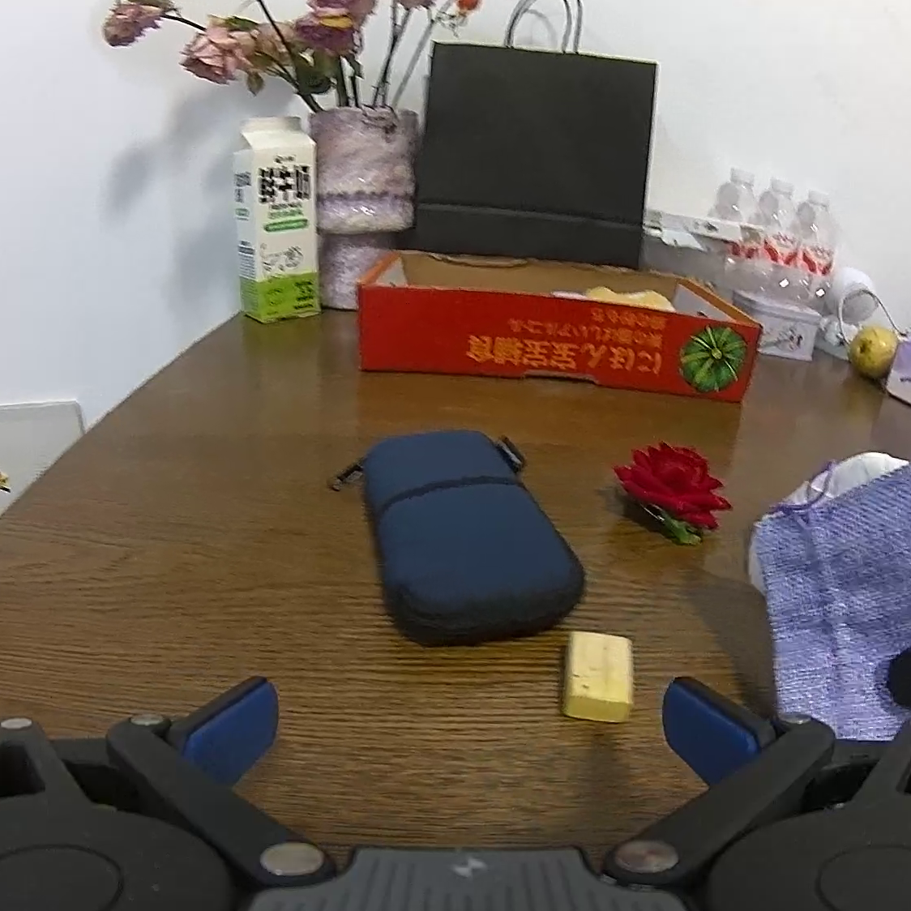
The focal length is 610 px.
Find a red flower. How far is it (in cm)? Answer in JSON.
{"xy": [673, 489], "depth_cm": 28.2}
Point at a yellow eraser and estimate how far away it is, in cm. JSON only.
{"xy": [598, 676], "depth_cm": 19.5}
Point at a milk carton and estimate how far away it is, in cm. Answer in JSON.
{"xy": [275, 228], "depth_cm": 56.2}
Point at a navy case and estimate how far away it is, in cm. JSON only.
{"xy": [466, 536], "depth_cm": 23.3}
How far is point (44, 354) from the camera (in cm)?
77.4
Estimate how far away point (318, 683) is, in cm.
20.1
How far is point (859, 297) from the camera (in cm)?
66.9
